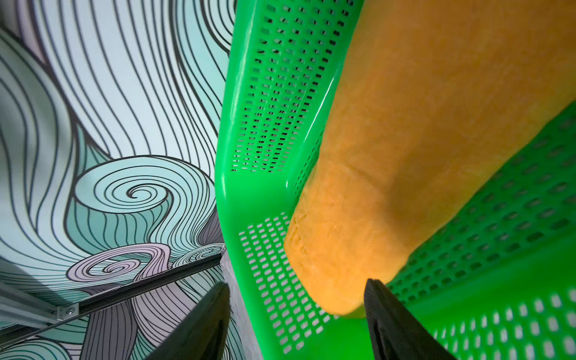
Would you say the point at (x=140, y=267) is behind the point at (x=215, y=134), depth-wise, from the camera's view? yes
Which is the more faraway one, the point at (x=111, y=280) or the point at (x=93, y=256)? the point at (x=111, y=280)
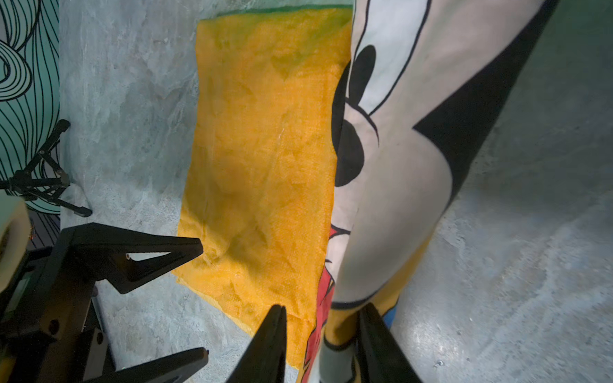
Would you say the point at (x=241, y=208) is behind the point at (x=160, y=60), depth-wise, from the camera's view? no
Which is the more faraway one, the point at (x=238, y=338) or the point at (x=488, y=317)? the point at (x=238, y=338)
